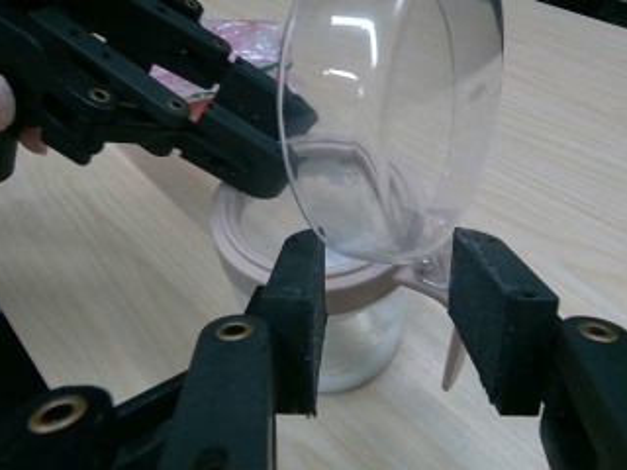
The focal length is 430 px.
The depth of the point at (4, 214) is 0.298 m.
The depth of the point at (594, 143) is 0.312 m.
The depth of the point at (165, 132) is 0.144 m.
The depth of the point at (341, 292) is 0.130 m.
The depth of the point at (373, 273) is 0.126 m.
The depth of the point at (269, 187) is 0.160 m.
